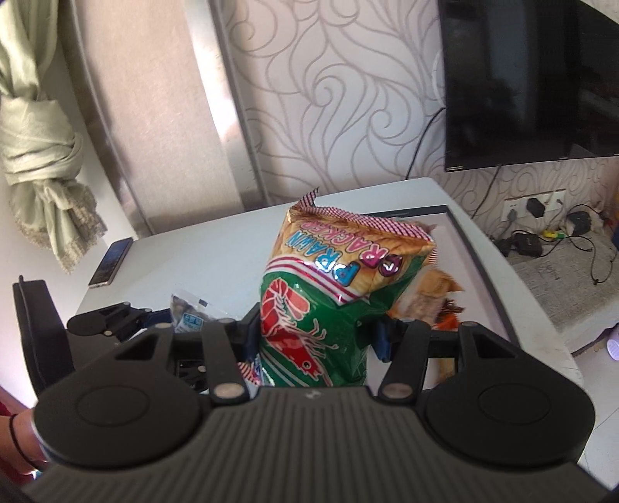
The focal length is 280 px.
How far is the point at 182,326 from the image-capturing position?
253mm

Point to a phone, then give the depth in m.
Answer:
(110, 262), 0.547 m

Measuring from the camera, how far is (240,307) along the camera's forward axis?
40.1cm

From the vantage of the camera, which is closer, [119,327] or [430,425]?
[430,425]

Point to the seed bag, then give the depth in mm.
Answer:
[186, 313], 260 mm

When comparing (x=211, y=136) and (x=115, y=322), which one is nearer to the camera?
(x=115, y=322)

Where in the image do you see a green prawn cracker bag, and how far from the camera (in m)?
[333, 294], 0.097 m

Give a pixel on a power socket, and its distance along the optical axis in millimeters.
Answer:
[534, 208], 762 millimeters

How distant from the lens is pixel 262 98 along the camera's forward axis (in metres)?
0.58

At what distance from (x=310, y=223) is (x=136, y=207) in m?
0.71

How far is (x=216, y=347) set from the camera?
0.244 ft

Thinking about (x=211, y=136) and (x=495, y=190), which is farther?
(x=495, y=190)

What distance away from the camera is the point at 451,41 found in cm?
43.7

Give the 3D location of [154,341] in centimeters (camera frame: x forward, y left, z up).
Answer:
(7.6, 5.0, -3.2)

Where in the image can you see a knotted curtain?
[43,166]

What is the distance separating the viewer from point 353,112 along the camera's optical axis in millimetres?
615

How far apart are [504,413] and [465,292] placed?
34.5 centimetres

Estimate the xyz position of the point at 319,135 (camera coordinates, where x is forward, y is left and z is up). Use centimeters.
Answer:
(64.6, -1.2, 24.4)

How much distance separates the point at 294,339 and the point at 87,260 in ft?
2.58

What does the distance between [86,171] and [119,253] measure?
24.6 cm

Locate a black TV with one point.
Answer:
[530,77]

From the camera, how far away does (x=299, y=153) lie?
0.67 metres

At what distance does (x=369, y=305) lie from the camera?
0.327ft
